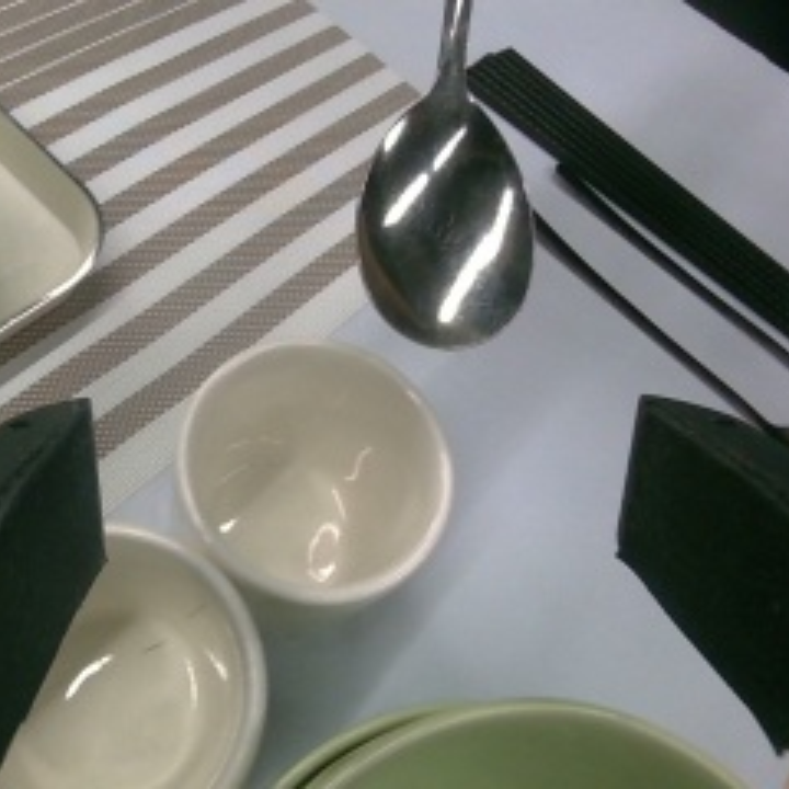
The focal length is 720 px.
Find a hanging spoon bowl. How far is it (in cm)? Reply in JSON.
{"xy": [448, 215], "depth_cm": 13.1}
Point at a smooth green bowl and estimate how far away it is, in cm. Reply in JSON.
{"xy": [517, 747], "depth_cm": 12.5}
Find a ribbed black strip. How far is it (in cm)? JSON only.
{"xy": [682, 215], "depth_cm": 31.5}
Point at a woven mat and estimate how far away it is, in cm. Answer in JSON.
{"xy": [202, 162], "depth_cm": 28.1}
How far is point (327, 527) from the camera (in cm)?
21.7
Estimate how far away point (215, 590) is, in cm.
14.2
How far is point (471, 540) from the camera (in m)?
0.23
